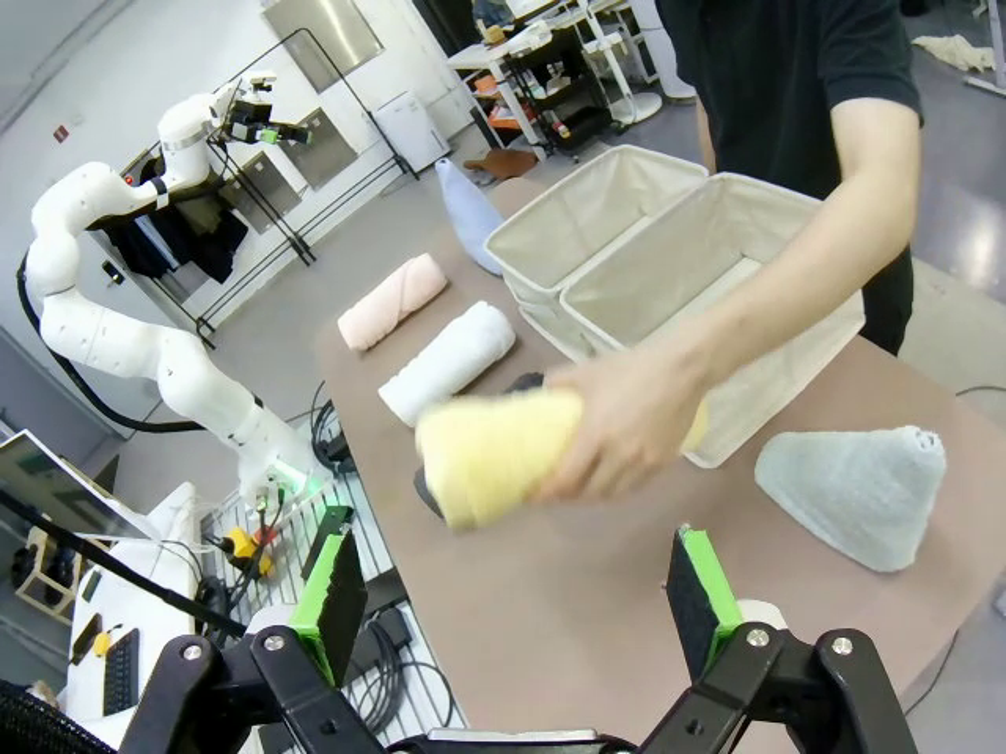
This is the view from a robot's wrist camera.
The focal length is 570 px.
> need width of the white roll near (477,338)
~8.2 centimeters
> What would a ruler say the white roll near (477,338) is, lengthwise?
~21.0 centimeters
